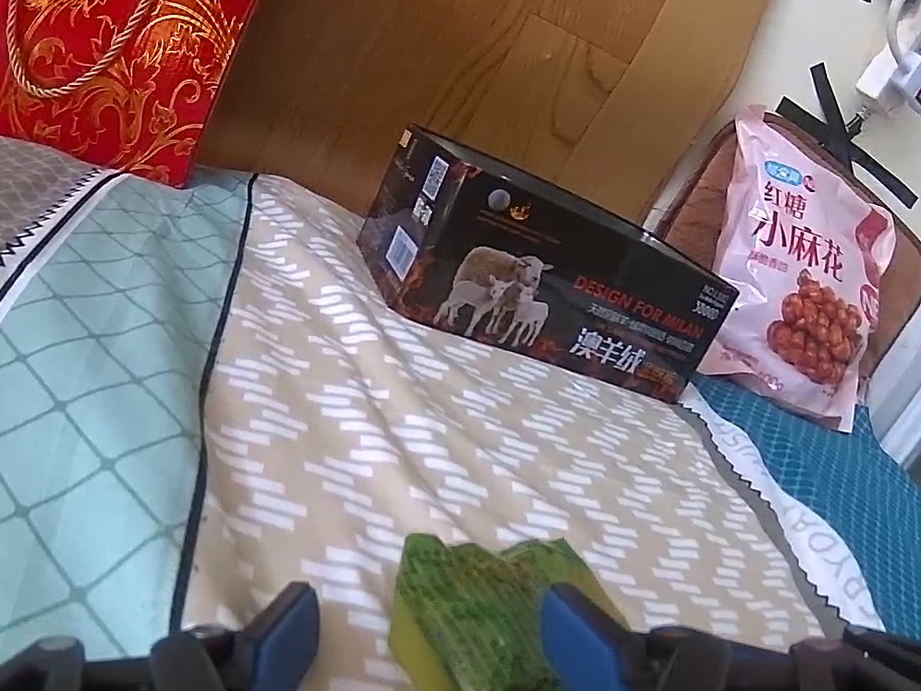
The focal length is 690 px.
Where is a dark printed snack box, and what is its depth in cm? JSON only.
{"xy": [472, 248], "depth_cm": 32.7}
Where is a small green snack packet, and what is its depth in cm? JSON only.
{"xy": [467, 636], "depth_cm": 15.6}
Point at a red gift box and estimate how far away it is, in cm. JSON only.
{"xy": [108, 60], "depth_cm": 31.0}
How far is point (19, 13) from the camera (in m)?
0.28
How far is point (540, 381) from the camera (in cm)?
34.8
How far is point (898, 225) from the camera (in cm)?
59.5
